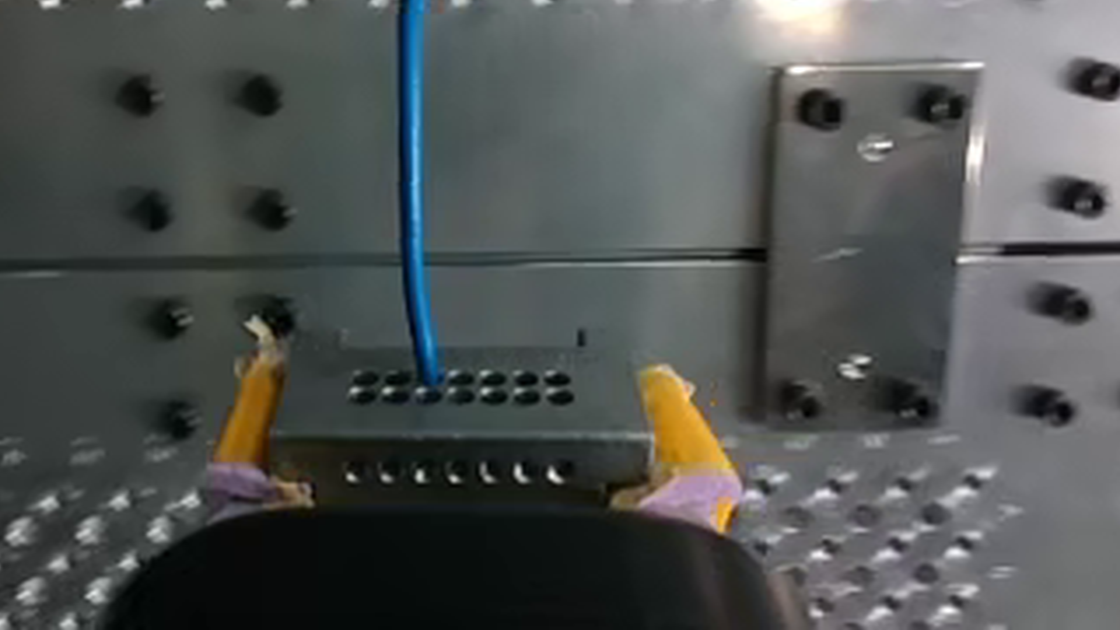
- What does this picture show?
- A gripper with orange and purple fingers is around a metal piece with holes, with a blue cable above it, against metal panels with dark bolts.
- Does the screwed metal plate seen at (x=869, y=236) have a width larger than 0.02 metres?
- yes
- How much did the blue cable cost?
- The photo can't tell us what the cable cost.
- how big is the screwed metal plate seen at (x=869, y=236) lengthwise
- 0.098 metres
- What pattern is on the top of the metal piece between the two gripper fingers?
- Two rows of round holes
